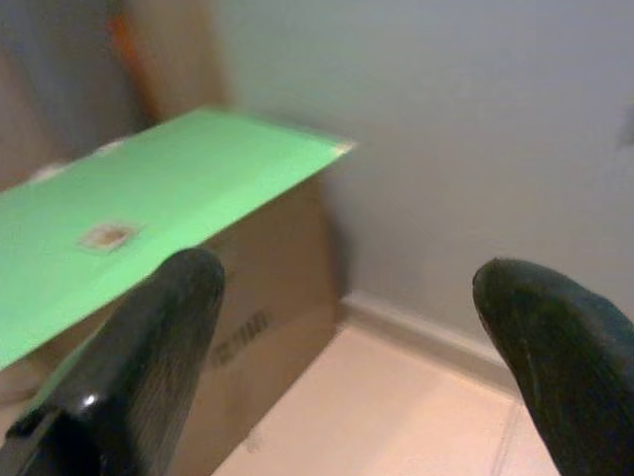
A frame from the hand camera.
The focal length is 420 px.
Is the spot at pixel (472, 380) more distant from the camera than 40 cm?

Yes.

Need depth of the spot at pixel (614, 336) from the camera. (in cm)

Around 6.3 cm.

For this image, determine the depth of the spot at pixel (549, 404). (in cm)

Roughly 7.3 cm from the viewpoint.

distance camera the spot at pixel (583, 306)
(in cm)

Depth: 7.1 cm.

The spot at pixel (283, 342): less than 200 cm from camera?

Yes.

